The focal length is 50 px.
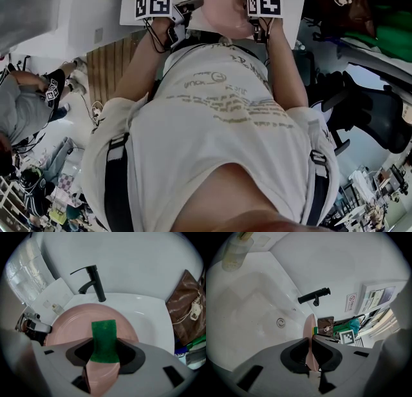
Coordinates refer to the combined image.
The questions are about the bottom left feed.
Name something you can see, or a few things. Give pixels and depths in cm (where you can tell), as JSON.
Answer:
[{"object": "green scrubber", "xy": [104, 336], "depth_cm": 9.6}, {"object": "pink plate", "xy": [72, 326]}, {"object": "sink", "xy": [151, 314]}]

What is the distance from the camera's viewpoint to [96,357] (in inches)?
3.39

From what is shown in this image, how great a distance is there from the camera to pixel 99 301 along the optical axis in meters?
0.28

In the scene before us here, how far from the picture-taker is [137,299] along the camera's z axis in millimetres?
218

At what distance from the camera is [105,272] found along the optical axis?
0.720 feet

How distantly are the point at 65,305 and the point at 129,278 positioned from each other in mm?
554

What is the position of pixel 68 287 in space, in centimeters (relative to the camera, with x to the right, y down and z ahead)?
(-36.3, -26.5, 38.3)

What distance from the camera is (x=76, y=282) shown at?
33.6cm

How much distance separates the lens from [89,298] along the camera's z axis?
1.069 feet

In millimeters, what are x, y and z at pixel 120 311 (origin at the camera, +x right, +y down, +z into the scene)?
(74, -9, 216)

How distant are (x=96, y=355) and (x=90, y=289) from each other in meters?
0.40

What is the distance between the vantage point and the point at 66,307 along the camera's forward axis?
0.37 meters

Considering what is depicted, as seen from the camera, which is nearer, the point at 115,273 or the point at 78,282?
the point at 115,273

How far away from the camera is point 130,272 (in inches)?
6.91

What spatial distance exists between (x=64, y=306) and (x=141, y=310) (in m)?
0.59

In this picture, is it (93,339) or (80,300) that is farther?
(80,300)

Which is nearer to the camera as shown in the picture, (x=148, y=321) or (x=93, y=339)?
(x=93, y=339)

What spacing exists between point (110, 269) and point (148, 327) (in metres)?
0.32
